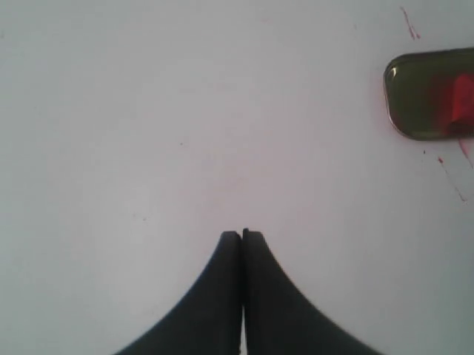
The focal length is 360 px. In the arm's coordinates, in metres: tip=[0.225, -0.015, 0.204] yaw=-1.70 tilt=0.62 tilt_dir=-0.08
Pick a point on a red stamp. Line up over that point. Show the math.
Red stamp: pixel (463, 100)
Where the gripper would land: (247, 257)
Error right in the image ≈ 0.197 m
Error up in the image ≈ 0.140 m
Image right, in the arm's axes = (cos(yaw), sin(yaw)) = (cos(-1.70), sin(-1.70)) = (-0.129, -0.992)
Image up, in the arm's axes = (-sin(yaw), cos(yaw)) = (0.992, -0.129)
Move = error right * image right + error up * image up = 0.197 * (-0.129, -0.992) + 0.140 * (0.992, -0.129) = (0.113, -0.213) m
Target = tip + move = (0.225, -0.015) + (0.113, -0.213) = (0.338, -0.228) m
Distance to move = sqrt(0.113^2 + (-0.213)^2) = 0.241 m
Already lined up (within 0.02 m)? 0.241 >= 0.02, so no
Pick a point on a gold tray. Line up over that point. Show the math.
Gold tray: pixel (418, 92)
Where the gripper would land: (247, 257)
Error right in the image ≈ 0.159 m
Error up in the image ≈ 0.149 m
Image right, in the arm's axes = (cos(yaw), sin(yaw)) = (cos(-1.70), sin(-1.70)) = (-0.129, -0.992)
Image up, in the arm's axes = (-sin(yaw), cos(yaw)) = (0.992, -0.129)
Move = error right * image right + error up * image up = 0.159 * (-0.129, -0.992) + 0.149 * (0.992, -0.129) = (0.127, -0.177) m
Target = tip + move = (0.225, -0.015) + (0.127, -0.177) = (0.352, -0.192) m
Distance to move = sqrt(0.127^2 + (-0.177)^2) = 0.218 m
Already lined up (within 0.02 m)? 0.218 >= 0.02, so no
